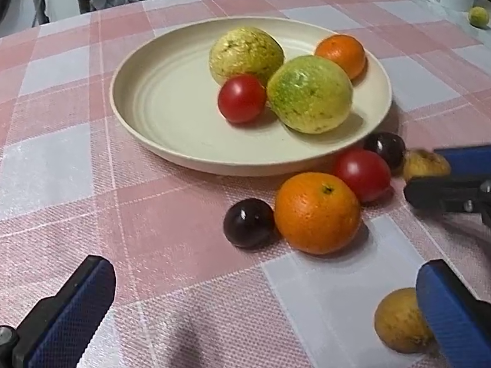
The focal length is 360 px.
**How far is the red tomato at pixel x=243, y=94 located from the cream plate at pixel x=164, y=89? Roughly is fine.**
3 inches

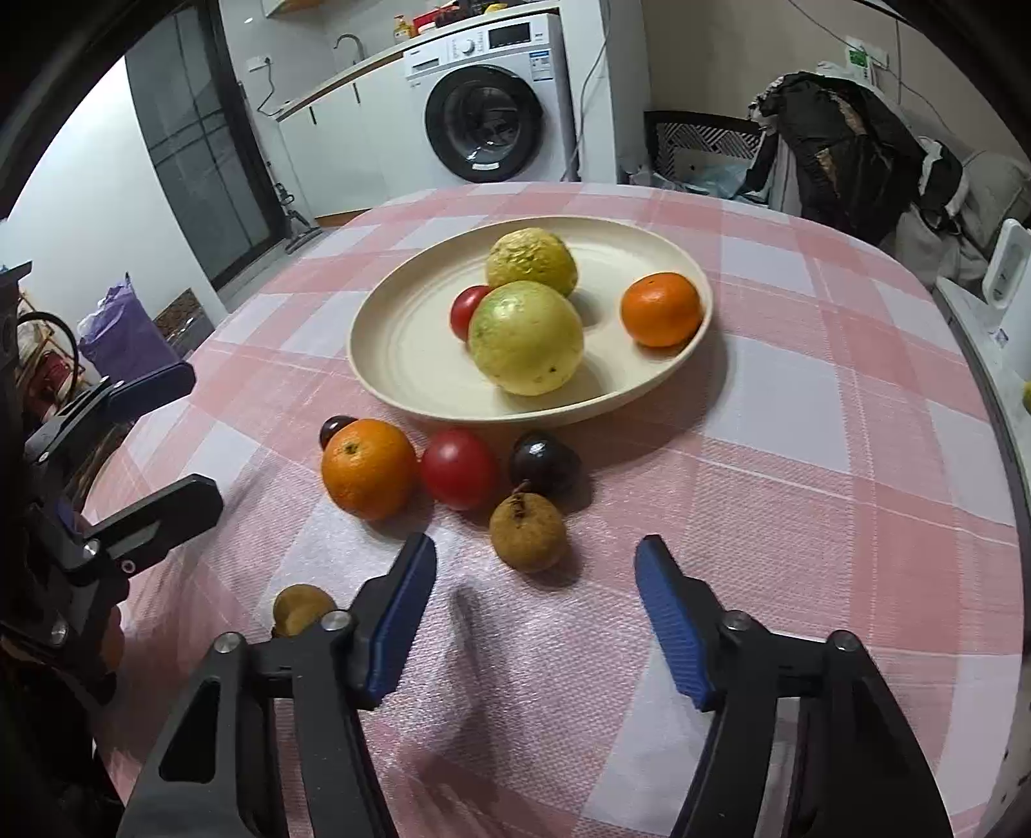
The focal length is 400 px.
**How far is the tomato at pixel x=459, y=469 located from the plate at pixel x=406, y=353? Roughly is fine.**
4 inches

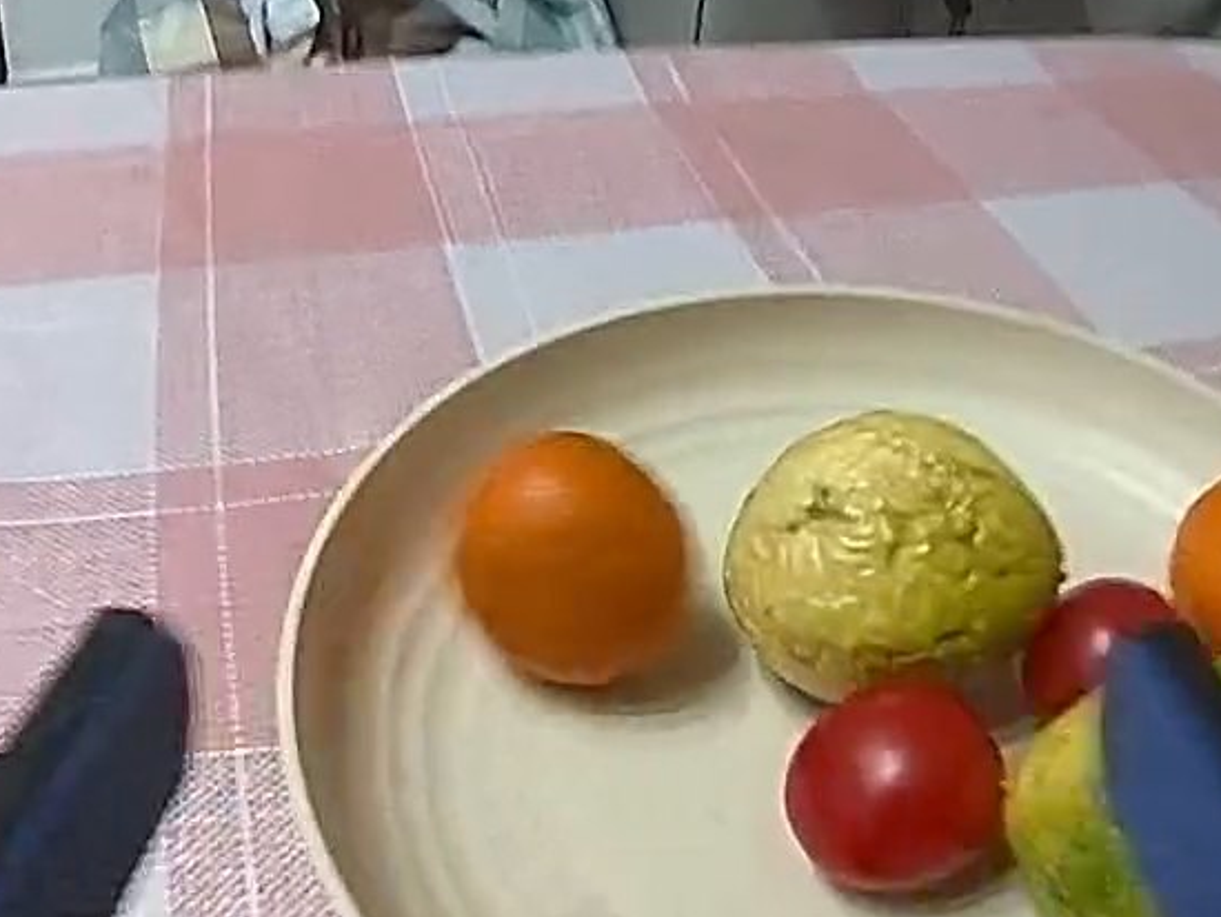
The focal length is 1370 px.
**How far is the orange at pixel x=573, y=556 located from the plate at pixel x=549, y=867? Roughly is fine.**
2 inches

